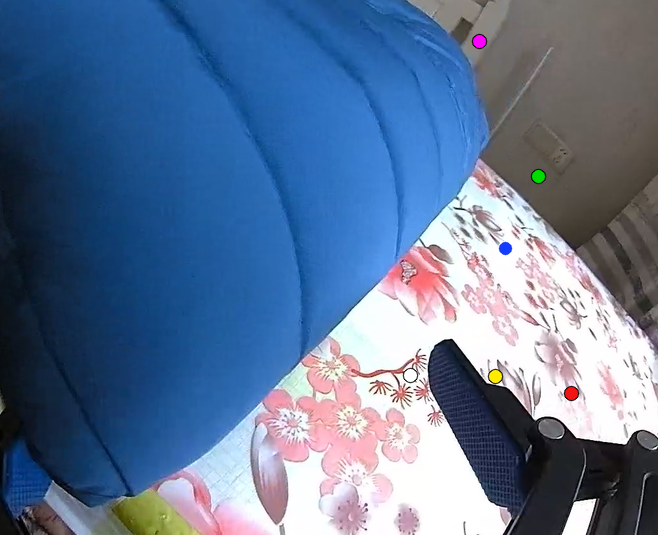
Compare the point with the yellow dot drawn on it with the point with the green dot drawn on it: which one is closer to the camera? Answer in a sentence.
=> The point with the yellow dot drawn on it is the nearer one.
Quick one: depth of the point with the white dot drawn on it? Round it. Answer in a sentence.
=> I'd estimate 0.20 meters.
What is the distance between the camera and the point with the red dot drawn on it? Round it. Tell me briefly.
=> Roughly 0.29 meters.
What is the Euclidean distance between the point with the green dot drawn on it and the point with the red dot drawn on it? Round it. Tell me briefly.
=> Around 1.11 meters, point to point.
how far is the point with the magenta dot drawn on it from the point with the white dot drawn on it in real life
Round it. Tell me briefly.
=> About 1.25 meters apart.
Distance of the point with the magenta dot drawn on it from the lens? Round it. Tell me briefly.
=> About 1.06 meters from the camera.
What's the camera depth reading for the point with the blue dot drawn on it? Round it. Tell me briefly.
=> About 0.39 meters.
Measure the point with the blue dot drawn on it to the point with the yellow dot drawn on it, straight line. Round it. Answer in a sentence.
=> The distance is about 0.19 meters.
